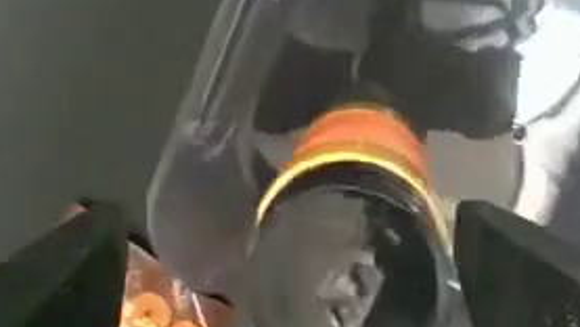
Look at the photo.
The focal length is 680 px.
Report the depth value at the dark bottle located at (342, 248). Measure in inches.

5.6 in

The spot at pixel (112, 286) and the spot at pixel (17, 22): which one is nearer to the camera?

the spot at pixel (112, 286)

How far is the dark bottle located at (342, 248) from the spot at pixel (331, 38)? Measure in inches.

4.8 in

